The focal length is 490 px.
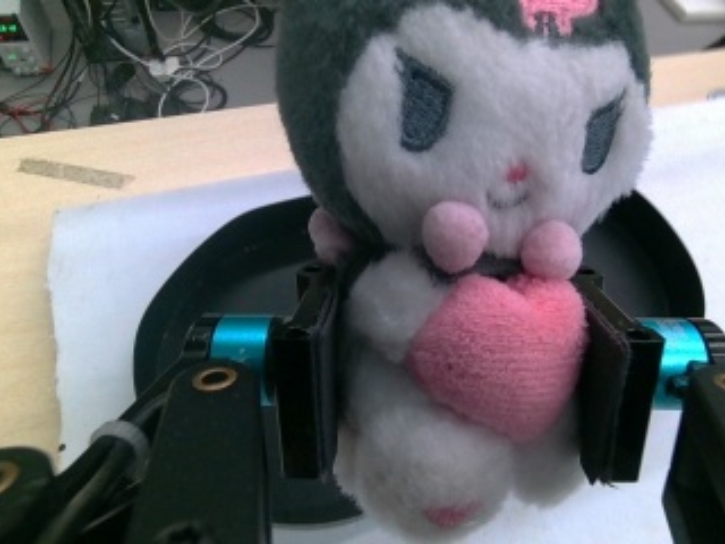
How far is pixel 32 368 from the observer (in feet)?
0.824

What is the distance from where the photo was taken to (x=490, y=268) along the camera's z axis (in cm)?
6.5

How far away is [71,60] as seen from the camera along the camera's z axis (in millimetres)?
1233

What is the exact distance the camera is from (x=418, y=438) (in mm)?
63

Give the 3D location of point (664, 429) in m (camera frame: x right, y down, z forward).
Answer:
(0.158, 0.082, 0.245)

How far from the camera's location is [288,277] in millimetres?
265

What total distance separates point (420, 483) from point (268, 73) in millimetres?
1433

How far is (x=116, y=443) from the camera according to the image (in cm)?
6.3

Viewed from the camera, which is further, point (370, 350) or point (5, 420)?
point (5, 420)

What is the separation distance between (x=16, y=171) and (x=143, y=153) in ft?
0.239

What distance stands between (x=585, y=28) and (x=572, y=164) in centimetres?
1.6

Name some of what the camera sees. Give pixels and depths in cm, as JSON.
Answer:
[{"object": "plush toy", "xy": [472, 239], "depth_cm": 5.9}]

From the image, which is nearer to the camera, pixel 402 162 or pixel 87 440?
pixel 402 162

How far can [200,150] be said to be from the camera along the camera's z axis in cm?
33.6

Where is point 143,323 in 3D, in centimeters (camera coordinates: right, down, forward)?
(-9.3, 2.2, 21.6)

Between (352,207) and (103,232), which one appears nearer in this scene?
(352,207)

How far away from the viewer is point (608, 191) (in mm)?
68

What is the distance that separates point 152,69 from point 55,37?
11.29 inches
